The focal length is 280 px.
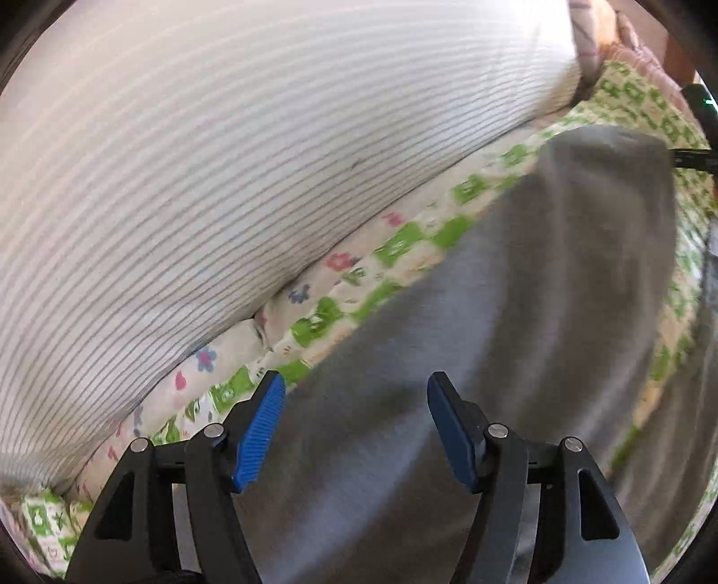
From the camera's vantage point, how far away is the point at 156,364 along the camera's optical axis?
181 millimetres

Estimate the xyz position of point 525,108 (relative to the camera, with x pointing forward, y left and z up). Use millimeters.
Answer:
(236, -213, 244)

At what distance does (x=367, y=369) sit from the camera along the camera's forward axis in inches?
5.70

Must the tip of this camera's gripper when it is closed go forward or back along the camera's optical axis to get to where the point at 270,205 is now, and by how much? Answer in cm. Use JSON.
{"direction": "forward", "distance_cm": 3.2}

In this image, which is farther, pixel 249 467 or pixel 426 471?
pixel 426 471

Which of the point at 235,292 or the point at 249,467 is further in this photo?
the point at 235,292

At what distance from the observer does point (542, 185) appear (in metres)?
0.162

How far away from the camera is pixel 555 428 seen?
0.098m

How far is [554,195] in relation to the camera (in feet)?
0.504

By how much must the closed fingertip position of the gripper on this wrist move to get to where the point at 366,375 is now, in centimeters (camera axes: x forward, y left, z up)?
(1.3, -0.5, -0.4)

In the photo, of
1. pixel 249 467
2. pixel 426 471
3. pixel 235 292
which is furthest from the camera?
pixel 235 292

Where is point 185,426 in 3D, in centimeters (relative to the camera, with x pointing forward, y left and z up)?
(16.1, 12.9, -9.3)

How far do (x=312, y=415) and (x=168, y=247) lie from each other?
0.128 m

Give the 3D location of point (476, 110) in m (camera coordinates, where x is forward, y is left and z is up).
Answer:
(0.206, -0.118, 0.190)

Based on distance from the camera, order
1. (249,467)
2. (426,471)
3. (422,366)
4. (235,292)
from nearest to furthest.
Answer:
(249,467) < (426,471) < (422,366) < (235,292)

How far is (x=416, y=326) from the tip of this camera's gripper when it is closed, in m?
0.043

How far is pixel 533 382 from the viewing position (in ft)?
0.375

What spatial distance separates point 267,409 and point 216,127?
0.135 m

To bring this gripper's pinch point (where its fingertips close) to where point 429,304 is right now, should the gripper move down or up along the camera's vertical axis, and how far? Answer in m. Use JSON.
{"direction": "up", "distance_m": 0.033}

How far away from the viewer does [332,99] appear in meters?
0.133

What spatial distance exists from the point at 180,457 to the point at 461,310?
0.147m

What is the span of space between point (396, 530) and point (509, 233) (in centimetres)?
18.5

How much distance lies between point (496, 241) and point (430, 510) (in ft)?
0.523

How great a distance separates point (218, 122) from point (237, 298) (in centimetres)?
13.2

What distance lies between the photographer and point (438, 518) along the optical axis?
9.5cm

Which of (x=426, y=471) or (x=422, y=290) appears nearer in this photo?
(x=426, y=471)

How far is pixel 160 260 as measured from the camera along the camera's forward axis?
0.133 m
